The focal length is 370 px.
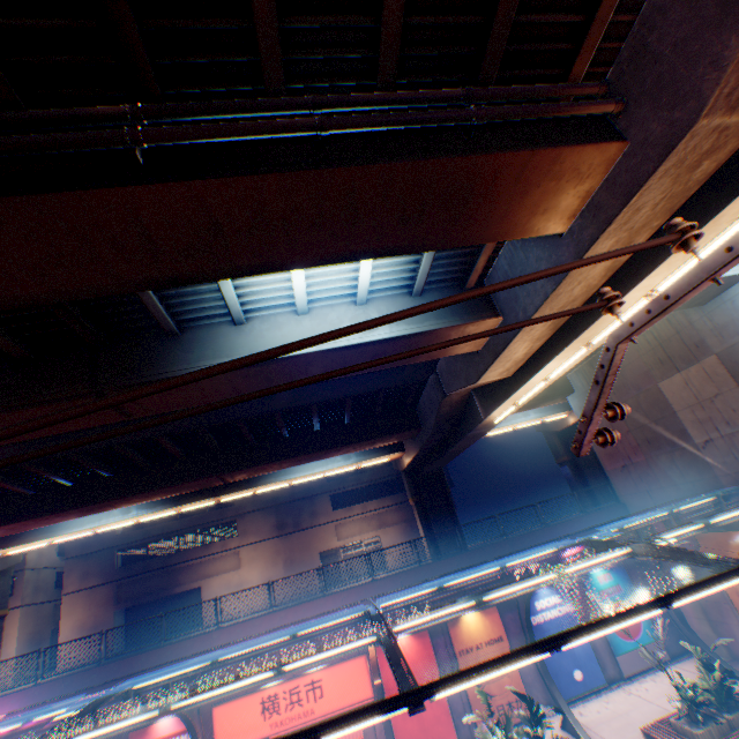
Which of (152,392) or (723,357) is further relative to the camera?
(723,357)

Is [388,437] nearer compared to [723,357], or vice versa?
[723,357]

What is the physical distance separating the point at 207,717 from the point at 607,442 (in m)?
20.9

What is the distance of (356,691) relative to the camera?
16.2 metres

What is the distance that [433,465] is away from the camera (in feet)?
85.7

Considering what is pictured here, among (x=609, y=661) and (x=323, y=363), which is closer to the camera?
(x=323, y=363)

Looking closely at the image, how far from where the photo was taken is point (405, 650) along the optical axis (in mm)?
17078

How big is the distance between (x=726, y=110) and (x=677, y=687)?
17.3 m

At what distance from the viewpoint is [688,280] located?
1.82m

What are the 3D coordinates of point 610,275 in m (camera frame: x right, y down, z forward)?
(5.85, -2.29, 8.98)

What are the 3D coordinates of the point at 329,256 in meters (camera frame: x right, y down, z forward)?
(-0.77, -2.18, 7.16)

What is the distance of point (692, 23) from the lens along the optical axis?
17.2 feet

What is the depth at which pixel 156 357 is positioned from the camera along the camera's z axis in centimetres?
976

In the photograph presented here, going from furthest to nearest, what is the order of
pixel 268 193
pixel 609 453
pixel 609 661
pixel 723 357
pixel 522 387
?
pixel 609 453 > pixel 609 661 > pixel 723 357 > pixel 522 387 > pixel 268 193

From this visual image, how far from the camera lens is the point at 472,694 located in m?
16.6

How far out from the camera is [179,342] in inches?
394

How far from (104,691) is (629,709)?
19466mm

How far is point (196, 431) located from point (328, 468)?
988 centimetres

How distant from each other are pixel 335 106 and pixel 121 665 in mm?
22335

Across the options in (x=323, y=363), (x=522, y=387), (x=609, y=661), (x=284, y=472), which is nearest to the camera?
(x=323, y=363)

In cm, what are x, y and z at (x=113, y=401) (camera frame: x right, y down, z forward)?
(-84, 10, 121)

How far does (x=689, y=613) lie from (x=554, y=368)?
1667 centimetres

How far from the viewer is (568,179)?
275 inches
